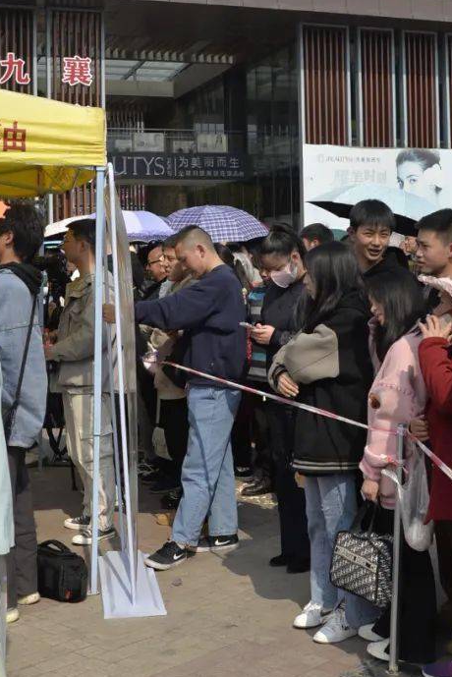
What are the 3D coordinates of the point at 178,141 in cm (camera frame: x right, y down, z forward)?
(-109, -453, 2475)

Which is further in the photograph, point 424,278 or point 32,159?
point 32,159

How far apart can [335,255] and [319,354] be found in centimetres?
49

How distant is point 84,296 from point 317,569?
2.51 meters

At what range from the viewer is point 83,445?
7.01 metres

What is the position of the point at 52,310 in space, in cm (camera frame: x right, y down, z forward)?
(-146, -25, 918)

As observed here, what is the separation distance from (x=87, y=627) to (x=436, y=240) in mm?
2531

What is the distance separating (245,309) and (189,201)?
20.1 metres

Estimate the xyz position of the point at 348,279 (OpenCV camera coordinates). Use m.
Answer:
(0.59, -0.29, 5.27)

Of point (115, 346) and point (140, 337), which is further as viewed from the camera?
point (140, 337)

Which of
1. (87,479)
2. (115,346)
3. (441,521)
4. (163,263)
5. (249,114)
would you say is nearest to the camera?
(441,521)

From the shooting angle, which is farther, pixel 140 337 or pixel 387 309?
pixel 140 337

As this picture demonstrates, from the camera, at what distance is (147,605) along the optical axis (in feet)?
18.2

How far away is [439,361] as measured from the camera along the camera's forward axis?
4.34m

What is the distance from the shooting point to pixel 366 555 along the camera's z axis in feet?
15.8

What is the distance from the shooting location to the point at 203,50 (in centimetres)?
2623

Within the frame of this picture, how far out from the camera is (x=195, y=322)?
6474 mm

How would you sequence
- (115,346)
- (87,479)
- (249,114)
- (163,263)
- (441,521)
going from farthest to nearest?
(249,114) > (163,263) > (87,479) > (115,346) > (441,521)

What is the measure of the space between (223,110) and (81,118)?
2133 cm

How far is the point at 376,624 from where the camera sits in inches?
201

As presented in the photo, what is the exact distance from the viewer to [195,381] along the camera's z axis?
6.52 meters

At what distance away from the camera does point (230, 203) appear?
26.4 metres

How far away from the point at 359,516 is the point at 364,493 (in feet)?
1.63
